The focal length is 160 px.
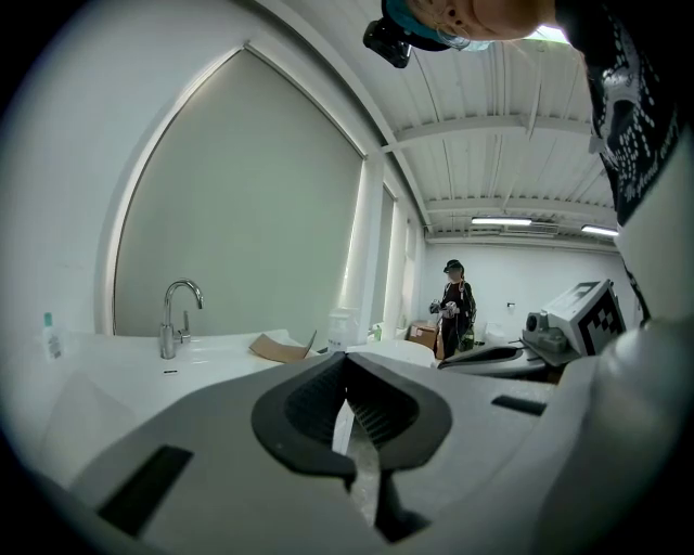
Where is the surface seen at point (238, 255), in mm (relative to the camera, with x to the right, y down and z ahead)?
(-529, -94, 729)

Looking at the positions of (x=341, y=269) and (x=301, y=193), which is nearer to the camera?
(x=301, y=193)

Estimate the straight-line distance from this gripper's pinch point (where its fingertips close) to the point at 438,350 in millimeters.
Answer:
2995

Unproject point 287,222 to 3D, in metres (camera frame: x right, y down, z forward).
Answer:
(-0.348, -0.320, 0.959)

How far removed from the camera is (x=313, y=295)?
1.189 m

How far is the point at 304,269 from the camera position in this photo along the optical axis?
1099 mm

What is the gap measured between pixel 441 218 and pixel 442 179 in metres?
1.186

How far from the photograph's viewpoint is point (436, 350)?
2.388 m

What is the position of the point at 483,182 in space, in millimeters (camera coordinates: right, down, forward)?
(2170, -1432, 1886)

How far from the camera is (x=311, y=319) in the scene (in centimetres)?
118.8

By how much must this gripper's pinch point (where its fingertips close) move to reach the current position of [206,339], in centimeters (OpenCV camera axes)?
(-51.4, 19.0, 36.2)

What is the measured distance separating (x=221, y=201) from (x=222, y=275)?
0.359 m

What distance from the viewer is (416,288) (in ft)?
10.142

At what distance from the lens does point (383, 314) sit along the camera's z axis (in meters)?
2.288

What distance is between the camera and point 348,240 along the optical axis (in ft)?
4.948

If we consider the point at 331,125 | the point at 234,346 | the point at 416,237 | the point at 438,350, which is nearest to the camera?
the point at 234,346

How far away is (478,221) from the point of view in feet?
7.802

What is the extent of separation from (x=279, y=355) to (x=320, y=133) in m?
1.566

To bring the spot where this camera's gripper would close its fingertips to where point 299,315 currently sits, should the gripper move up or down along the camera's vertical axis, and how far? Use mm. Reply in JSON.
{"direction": "down", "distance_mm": 237}

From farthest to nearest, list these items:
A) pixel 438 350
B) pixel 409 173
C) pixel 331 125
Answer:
pixel 438 350, pixel 409 173, pixel 331 125

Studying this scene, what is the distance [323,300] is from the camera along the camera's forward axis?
128.6 cm

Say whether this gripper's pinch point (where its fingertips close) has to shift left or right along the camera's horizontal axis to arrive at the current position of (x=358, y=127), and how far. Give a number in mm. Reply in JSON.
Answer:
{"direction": "right", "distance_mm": 132}

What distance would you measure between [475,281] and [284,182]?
4.009 meters

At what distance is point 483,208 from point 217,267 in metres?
3.609

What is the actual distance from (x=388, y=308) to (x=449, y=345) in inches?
44.30

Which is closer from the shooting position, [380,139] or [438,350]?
[380,139]

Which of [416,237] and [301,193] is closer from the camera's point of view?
[301,193]
